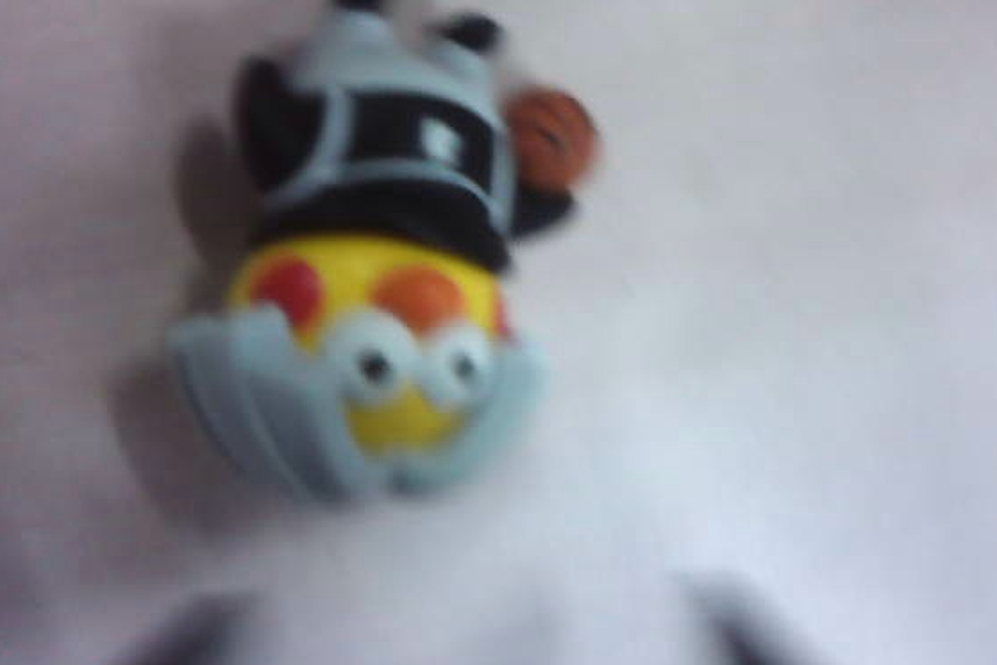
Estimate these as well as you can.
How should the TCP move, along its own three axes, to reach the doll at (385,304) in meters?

Approximately 0.008 m left, 0.036 m up and 0.009 m forward.

